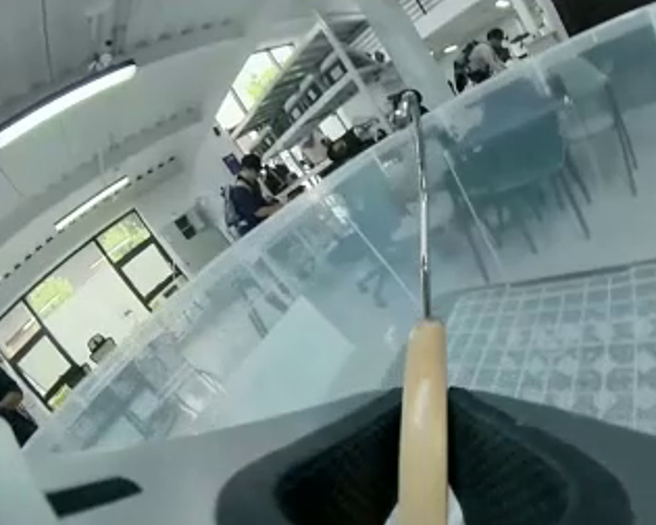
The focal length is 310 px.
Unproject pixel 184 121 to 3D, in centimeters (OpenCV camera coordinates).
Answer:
(-220.7, -198.9, 448.3)

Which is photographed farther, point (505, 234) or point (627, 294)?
point (505, 234)

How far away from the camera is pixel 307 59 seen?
237.2cm

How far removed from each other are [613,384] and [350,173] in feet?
1.406

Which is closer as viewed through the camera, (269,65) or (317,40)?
(317,40)

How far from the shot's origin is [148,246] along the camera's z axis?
19.874ft

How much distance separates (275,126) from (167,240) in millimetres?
3643

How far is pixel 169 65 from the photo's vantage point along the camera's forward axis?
3062 millimetres

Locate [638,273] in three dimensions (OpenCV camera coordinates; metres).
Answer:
(0.390, 0.023, 0.275)

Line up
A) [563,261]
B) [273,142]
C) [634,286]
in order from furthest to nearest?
[273,142] → [563,261] → [634,286]

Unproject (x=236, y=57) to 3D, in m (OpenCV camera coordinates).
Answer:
(-1.227, -2.387, 3.459)

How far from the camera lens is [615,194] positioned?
0.261 meters

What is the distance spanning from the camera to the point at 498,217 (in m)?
0.399

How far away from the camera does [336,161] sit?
2.408 m

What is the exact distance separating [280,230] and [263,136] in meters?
3.108

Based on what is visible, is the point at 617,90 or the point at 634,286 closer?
the point at 617,90

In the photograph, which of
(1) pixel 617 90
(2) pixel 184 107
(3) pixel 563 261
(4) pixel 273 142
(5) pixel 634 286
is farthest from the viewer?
(2) pixel 184 107

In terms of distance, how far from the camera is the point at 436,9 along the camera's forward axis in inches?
229.87

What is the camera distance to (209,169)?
20.507ft

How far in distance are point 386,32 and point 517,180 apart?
2.348 meters

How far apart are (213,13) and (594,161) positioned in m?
3.588

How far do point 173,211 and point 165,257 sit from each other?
0.913 meters

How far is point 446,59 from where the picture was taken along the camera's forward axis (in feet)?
26.073
